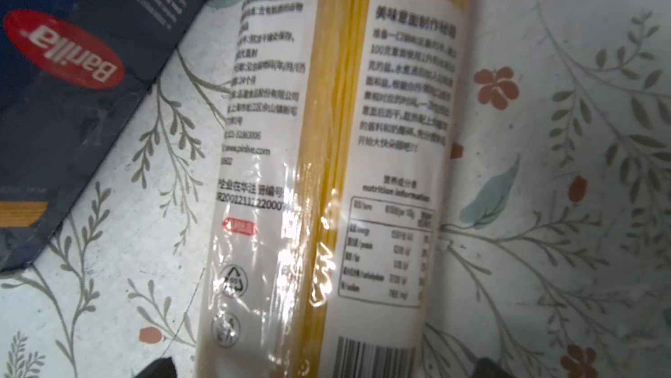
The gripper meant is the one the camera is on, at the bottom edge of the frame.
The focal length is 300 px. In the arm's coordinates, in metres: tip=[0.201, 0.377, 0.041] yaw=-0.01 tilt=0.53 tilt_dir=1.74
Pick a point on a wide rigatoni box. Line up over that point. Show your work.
Wide rigatoni box: at (25, 80)
Where the gripper would land: (319, 375)
Gap right in the image: about -0.084 m
Gap up in the image: about 0.083 m
Image right, in the arm's axes = (cos(yaw), sin(yaw)) = (cos(-0.01), sin(-0.01)) = (1.000, -0.010)
Image up, in the arm's axes = (-sin(yaw), cos(yaw)) = (0.010, 1.000)
Move = gap right * image right + gap up * image up = -0.084 * (1.000, -0.010) + 0.083 * (0.010, 1.000) = (-0.083, 0.084) m
Target = tip + move = (0.201, 0.377) + (-0.083, 0.084) = (0.118, 0.461) m
Distance to move = sqrt((-0.083)^2 + 0.084^2) = 0.118 m
Already lined up (within 0.02 m)? 0.118 >= 0.02, so no
